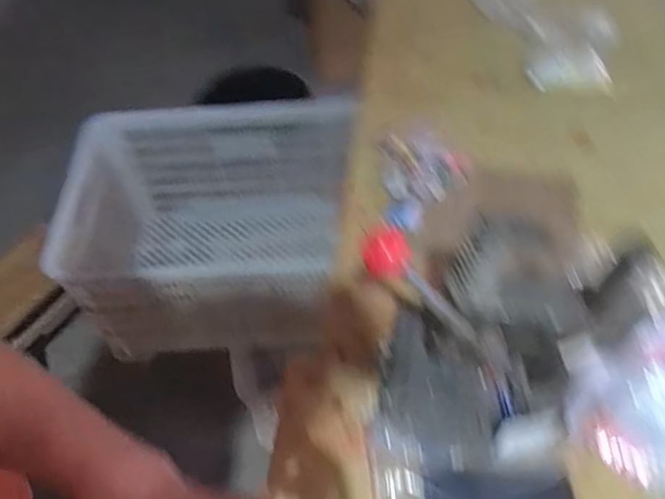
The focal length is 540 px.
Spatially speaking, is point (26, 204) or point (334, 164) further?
point (26, 204)

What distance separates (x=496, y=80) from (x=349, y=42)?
1.237 m

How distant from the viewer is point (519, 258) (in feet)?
1.554

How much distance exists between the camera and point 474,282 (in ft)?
1.591

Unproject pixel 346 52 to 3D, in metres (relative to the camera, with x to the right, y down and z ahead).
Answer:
(0.056, -0.807, 2.201)

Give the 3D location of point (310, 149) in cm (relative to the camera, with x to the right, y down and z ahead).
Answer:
(-5.0, -23.3, 124.5)

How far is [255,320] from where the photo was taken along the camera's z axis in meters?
1.058

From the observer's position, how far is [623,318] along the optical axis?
488 millimetres

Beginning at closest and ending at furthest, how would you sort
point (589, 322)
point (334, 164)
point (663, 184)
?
1. point (589, 322)
2. point (663, 184)
3. point (334, 164)

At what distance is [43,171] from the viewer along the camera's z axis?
220.2cm

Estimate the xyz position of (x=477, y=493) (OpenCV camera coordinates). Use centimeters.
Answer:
(15.6, 26.4, 58.0)

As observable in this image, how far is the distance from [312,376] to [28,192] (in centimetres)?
197.9

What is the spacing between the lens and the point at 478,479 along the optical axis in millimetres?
586

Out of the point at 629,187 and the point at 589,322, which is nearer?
the point at 589,322

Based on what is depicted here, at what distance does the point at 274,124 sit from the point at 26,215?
1.488 meters

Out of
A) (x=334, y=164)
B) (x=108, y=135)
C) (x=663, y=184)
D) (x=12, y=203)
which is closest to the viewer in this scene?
(x=663, y=184)

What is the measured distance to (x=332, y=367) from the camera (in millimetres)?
668

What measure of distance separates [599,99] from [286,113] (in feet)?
2.007

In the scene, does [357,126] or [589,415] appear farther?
[357,126]

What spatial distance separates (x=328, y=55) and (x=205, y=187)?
1.201 m

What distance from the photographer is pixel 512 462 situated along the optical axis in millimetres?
587

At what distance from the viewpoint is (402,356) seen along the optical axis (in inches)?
26.30

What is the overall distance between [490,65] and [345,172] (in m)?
0.400
